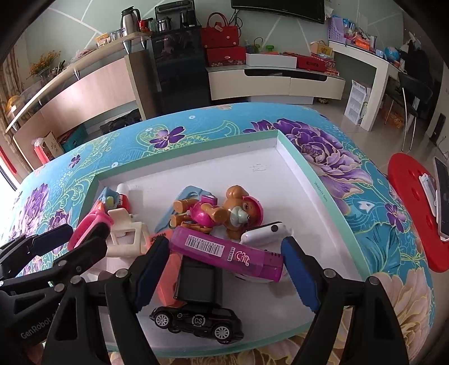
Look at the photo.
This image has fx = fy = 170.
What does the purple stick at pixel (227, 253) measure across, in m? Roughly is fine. It's about 0.02 m across.
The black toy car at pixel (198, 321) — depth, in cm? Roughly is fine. Estimated at 10 cm.
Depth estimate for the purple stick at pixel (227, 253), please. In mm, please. The purple stick at pixel (227, 253) sits about 109 mm away.
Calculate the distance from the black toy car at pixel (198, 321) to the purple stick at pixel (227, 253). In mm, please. Roughly 57 mm in a straight line.
